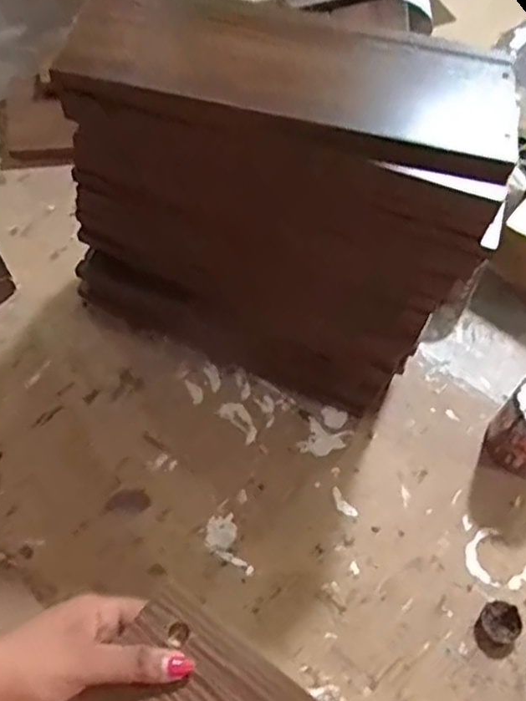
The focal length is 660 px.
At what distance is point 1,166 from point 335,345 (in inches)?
16.99

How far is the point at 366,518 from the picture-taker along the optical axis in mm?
556

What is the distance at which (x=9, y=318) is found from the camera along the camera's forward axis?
25.14 inches

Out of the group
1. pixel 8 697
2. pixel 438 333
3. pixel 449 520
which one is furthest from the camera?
pixel 438 333

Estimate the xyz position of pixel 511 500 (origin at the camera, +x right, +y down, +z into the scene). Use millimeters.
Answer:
(215, 130, 569)

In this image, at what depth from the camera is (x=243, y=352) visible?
0.624 m

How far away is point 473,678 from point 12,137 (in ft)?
2.278

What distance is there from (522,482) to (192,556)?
29.2 cm

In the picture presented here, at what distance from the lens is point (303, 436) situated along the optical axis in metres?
0.591

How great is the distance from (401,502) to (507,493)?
0.309ft

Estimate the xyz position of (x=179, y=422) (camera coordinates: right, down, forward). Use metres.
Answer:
(-0.074, 0.064, 0.593)

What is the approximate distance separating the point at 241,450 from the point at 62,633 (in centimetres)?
22.8

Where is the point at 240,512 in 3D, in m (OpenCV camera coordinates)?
(-0.019, 0.135, 0.550)

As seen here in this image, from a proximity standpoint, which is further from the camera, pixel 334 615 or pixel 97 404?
pixel 97 404

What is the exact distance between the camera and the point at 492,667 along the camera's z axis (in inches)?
19.55

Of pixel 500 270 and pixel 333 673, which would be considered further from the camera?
pixel 500 270

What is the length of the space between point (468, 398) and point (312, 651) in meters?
0.274

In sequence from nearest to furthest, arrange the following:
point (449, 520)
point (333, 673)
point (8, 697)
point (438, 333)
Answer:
point (8, 697), point (333, 673), point (449, 520), point (438, 333)

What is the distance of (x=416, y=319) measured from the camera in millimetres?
514

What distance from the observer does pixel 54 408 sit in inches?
23.33

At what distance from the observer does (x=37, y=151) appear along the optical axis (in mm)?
733

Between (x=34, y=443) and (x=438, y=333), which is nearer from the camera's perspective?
(x=34, y=443)

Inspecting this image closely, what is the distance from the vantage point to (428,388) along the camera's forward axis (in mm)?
631
